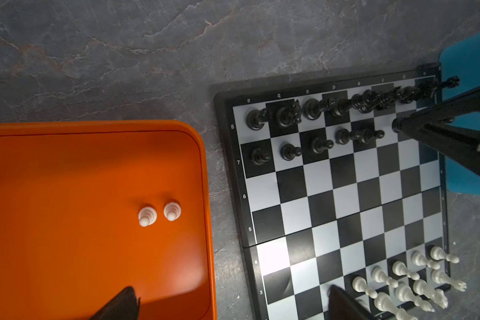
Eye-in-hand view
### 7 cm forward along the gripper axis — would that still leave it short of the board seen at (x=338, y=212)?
yes

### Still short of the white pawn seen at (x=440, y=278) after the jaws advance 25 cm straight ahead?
no

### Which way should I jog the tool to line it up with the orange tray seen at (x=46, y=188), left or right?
left

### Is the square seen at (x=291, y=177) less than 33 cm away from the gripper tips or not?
yes

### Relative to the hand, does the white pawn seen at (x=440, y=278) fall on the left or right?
right

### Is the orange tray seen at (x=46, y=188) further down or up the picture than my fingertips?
up

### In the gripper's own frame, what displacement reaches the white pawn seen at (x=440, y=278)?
right: 26.8 cm, down: 13.6 cm, forward: 11.6 cm

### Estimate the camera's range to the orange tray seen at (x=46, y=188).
17.2 cm

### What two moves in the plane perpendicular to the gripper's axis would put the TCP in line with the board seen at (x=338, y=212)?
right: 11.8 cm, down: 4.6 cm

